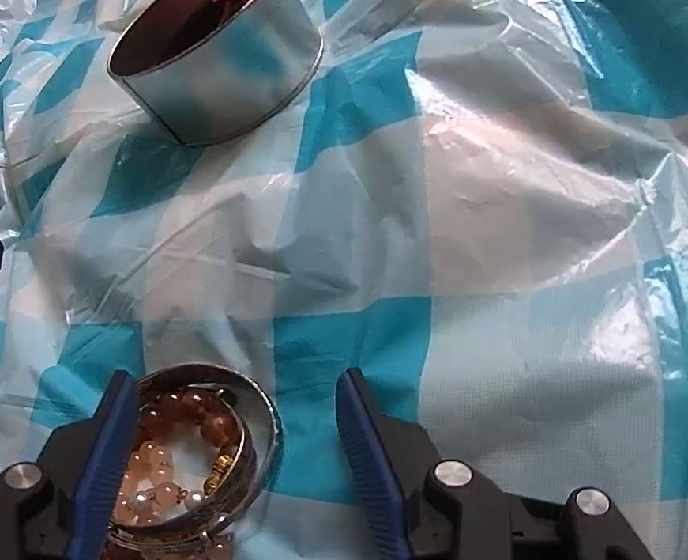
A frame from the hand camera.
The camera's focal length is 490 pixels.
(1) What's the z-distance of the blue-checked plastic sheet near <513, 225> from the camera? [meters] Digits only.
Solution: 0.125
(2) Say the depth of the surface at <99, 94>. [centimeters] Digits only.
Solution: 26.1
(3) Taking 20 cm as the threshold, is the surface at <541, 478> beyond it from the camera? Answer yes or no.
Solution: no
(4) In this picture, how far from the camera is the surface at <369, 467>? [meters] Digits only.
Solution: 0.092
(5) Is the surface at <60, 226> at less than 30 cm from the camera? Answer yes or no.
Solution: yes
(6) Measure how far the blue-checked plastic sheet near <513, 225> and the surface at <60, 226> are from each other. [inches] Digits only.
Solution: 8.5
